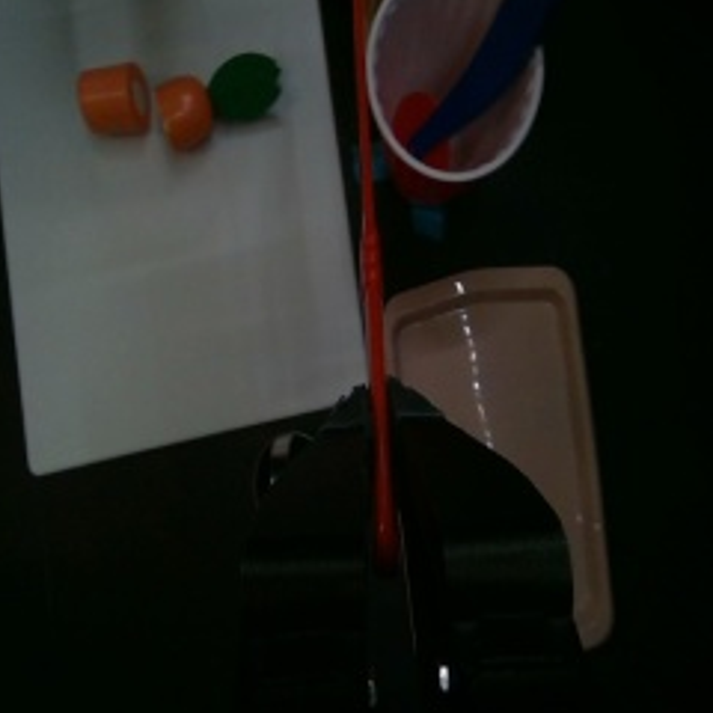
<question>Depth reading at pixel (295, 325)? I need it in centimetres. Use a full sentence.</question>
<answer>Along the camera's viewing axis, pixel (295, 325) is 37.6 cm out.</answer>
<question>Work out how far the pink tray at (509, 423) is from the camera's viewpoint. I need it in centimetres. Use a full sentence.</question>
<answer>As far as I can tell, the pink tray at (509, 423) is 36.9 cm from the camera.</answer>
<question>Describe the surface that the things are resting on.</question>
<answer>A dark, black surface</answer>
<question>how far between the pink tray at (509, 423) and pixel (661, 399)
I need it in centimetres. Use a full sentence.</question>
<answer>The vector from the pink tray at (509, 423) to pixel (661, 399) has a length of 12.3 cm.</answer>
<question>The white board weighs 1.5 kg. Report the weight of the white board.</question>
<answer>The white board weighs 1.5 kg.</answer>
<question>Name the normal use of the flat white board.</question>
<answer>Cutting food on</answer>
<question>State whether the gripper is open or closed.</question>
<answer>The gripper is closed around a thin red object.</answer>
